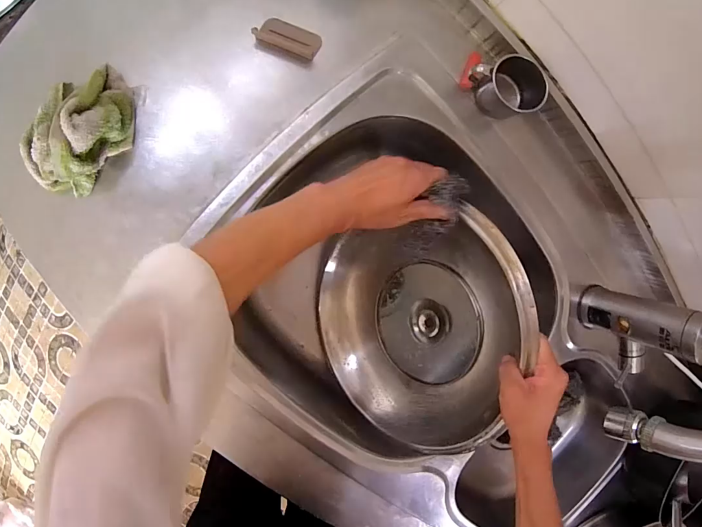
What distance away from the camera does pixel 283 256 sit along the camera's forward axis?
0.303 metres

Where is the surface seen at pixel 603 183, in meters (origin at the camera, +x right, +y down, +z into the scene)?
(0.322, -0.112, 0.439)

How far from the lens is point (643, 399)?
1.656ft

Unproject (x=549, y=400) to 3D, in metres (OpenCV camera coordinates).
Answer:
(0.186, 0.131, 0.331)

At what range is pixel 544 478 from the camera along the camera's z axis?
0.319 meters

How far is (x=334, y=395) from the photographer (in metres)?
0.580

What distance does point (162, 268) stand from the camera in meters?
0.224

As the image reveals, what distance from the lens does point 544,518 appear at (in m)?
0.297

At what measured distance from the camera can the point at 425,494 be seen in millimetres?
470

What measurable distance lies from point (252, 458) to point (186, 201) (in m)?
0.303

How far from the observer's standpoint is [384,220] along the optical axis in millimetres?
368

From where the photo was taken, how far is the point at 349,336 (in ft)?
1.784

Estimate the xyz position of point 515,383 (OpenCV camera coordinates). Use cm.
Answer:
(15.6, 11.5, 34.9)
